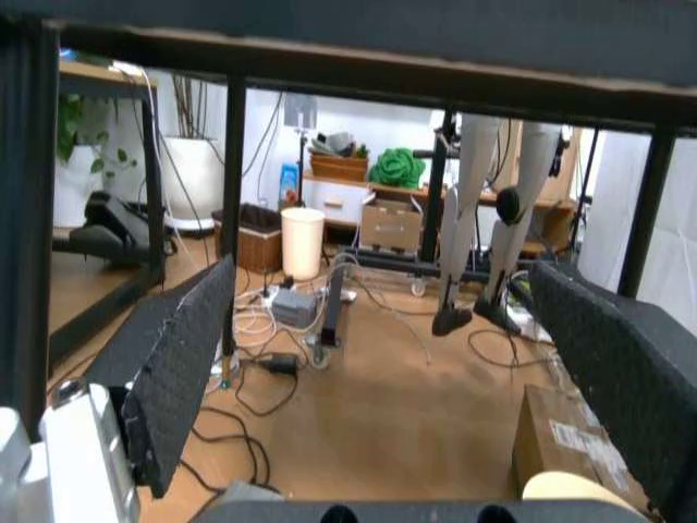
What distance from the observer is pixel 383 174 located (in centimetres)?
229.1

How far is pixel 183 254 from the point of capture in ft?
6.904

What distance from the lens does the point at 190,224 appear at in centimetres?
229.6

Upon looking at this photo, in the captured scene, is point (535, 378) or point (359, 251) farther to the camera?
point (359, 251)

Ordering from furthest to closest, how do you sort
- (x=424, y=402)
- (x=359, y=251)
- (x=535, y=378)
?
(x=359, y=251) > (x=535, y=378) > (x=424, y=402)

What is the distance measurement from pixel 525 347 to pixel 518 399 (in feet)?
1.236

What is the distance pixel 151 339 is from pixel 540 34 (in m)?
0.266

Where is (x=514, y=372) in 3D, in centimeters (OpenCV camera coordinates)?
(67.8, 32.5, 142.9)

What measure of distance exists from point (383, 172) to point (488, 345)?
1082 mm

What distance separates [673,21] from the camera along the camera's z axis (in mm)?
226

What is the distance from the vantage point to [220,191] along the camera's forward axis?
96.89 inches

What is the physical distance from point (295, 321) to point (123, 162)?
1669mm

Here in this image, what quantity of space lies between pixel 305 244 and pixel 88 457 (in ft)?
5.993

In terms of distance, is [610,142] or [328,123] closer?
[610,142]

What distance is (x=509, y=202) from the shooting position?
1201 millimetres

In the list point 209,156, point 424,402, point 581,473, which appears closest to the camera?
point 581,473

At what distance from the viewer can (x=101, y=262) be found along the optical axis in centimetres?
187.9

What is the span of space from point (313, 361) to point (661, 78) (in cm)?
117.6

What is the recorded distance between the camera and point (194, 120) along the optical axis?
2498mm

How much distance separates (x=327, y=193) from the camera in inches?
91.46

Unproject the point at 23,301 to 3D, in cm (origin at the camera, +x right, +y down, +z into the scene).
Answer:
(-33.2, 2.8, 35.5)

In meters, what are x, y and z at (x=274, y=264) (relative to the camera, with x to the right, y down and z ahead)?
(-0.414, -0.004, 2.017)

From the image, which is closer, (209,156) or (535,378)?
(535,378)
